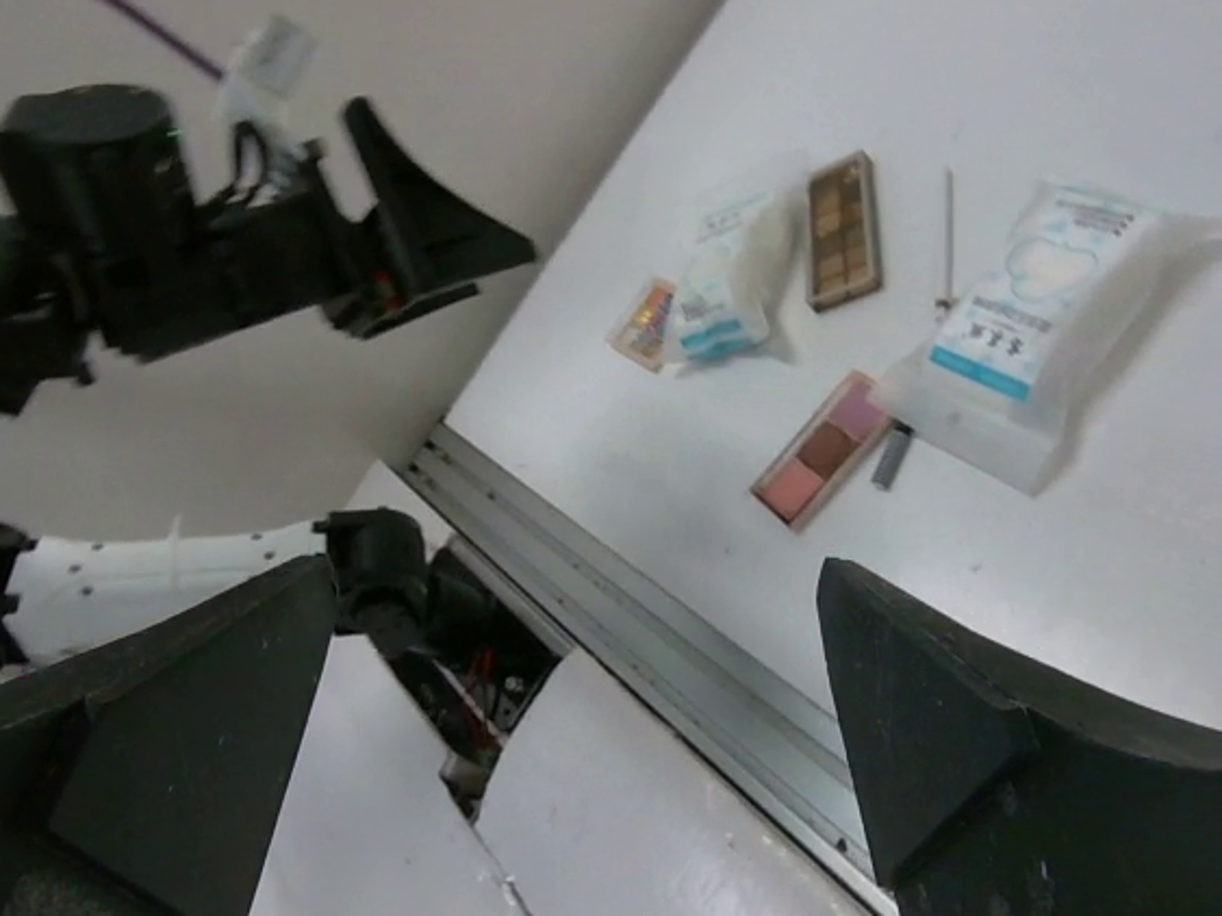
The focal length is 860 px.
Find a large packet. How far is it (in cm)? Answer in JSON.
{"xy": [988, 389], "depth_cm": 45.5}
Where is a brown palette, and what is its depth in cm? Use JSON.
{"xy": [843, 274], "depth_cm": 59.3}
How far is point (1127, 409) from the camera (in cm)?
43.3
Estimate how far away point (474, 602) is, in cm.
65.9
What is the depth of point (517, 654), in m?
0.64
